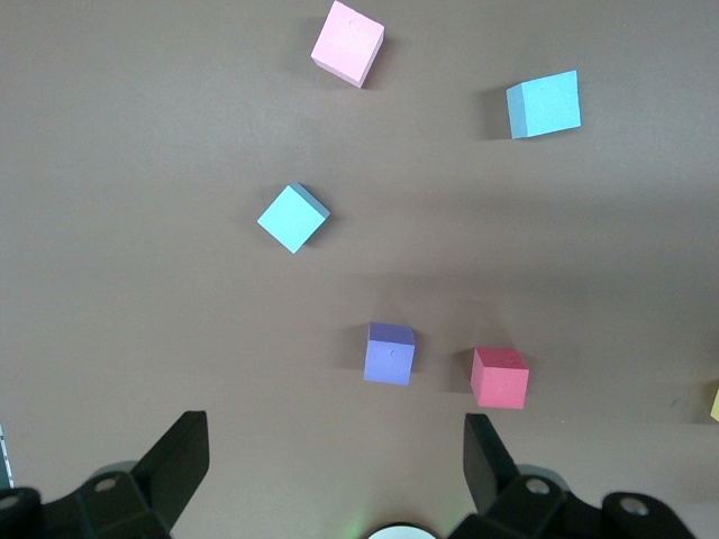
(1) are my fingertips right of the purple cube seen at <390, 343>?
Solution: No.
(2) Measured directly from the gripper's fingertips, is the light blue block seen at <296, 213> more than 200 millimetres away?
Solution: Yes.
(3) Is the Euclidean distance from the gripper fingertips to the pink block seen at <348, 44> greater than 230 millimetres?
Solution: Yes.
